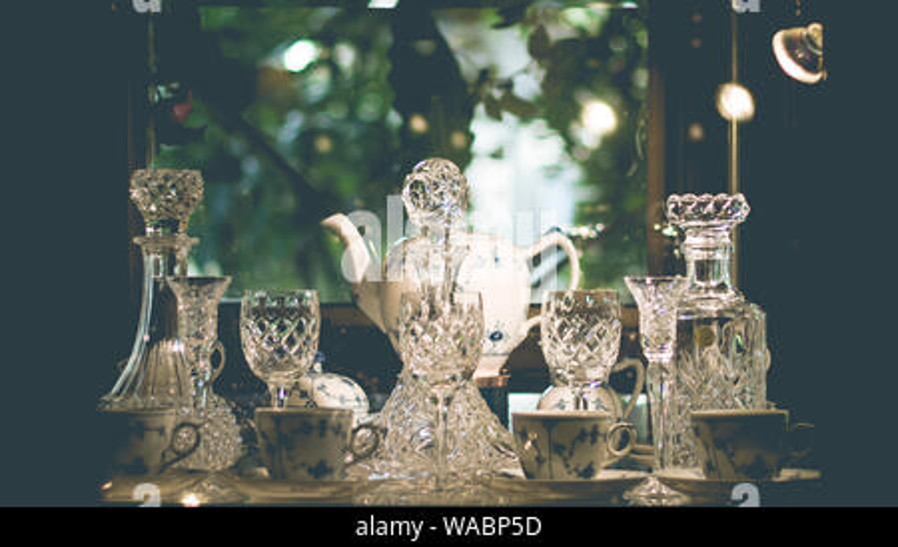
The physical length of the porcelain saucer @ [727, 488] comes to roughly 0.12 m.
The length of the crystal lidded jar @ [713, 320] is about 0.23 m.
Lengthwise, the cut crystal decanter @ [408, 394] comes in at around 0.27 m.
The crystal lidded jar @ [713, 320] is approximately 0.07 m in width.
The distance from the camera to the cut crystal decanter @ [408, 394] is 1.62 m.
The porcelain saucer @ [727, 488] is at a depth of 1.44 m.
